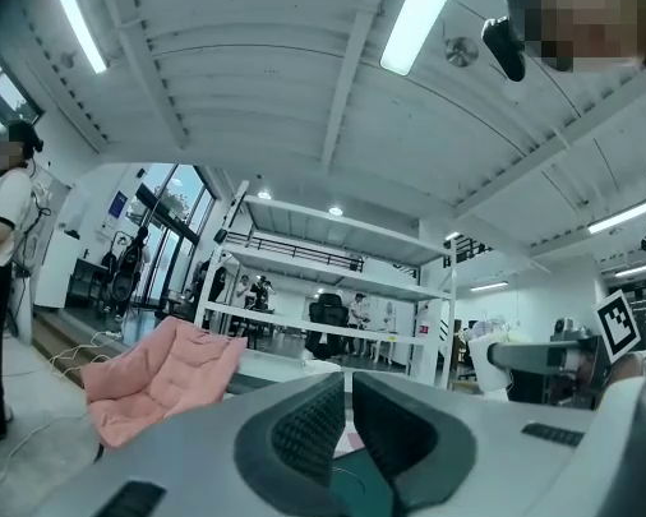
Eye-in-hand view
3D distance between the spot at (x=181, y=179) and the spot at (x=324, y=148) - 5.24m.
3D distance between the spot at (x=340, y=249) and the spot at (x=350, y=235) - 0.36m.
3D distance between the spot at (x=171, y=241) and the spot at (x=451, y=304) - 6.70m.
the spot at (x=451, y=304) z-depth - 1.47m.
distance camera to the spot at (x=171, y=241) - 5.03m.
